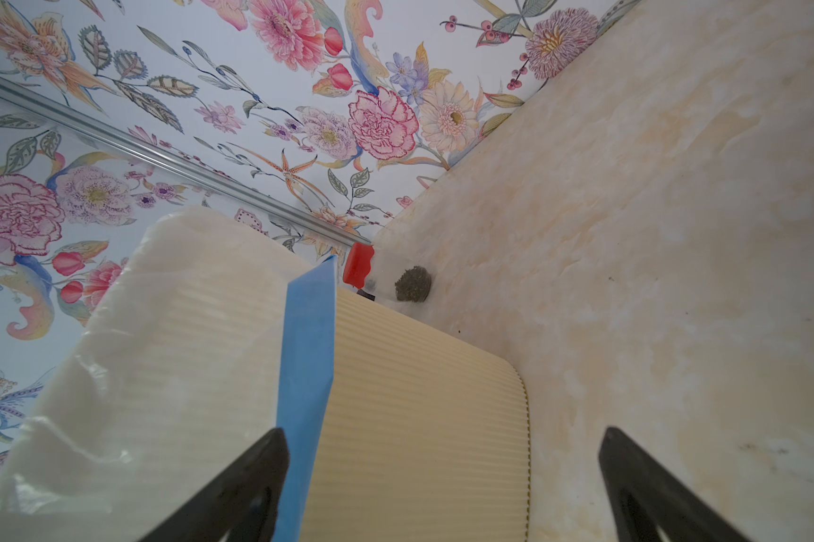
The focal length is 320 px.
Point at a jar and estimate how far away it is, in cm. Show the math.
Pixel: (411, 284)
Edges: (346, 260), (429, 290)
Apparent span = √((429 - 346)² + (290 - 260)²) = 88 px
Actual span ≈ 14.2 cm
Distance from the camera = focal length · actual span / apparent span = 320 · 14.2 / 88 = 51.6 cm
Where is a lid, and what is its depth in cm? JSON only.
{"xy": [357, 270], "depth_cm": 49.2}
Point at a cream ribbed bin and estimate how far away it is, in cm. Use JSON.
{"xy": [420, 488], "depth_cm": 20.9}
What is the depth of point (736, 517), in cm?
16.7
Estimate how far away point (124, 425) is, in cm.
12.4
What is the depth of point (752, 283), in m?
0.193
